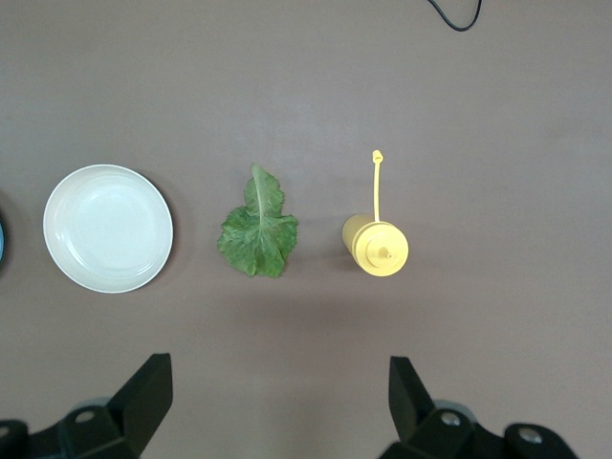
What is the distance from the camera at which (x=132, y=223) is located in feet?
1.90

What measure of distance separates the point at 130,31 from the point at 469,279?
650mm

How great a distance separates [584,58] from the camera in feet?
1.82

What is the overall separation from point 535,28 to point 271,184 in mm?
463

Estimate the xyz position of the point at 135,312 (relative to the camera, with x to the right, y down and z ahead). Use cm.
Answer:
(-28.3, 13.3, 60.2)

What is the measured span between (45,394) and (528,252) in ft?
2.73

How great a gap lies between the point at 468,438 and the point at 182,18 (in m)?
0.63

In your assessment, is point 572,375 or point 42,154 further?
point 572,375

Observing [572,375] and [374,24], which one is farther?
[572,375]

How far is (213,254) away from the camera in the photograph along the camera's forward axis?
591 millimetres

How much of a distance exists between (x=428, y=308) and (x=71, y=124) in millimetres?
634

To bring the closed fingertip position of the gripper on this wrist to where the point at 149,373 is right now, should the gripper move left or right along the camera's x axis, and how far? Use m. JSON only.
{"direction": "left", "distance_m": 0.045}

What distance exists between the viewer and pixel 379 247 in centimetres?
41.7

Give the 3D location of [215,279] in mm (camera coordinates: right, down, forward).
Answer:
(-149, 78, 596)

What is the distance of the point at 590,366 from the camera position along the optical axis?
615 millimetres

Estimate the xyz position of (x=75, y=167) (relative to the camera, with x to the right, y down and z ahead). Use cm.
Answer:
(-36.5, -9.9, 57.4)

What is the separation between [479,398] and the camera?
0.62m

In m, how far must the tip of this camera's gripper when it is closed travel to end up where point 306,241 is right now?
0.43

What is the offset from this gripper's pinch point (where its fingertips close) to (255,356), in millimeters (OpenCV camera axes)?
(-76, 147, 447)

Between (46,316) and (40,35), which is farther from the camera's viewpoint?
(46,316)

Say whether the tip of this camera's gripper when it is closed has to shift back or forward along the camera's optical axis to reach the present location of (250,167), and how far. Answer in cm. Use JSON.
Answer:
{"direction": "forward", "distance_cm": 41.2}

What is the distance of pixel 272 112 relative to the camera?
56.5 cm

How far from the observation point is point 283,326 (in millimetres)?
605

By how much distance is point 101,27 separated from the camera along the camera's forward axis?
549 mm

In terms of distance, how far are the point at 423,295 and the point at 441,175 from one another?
0.638ft
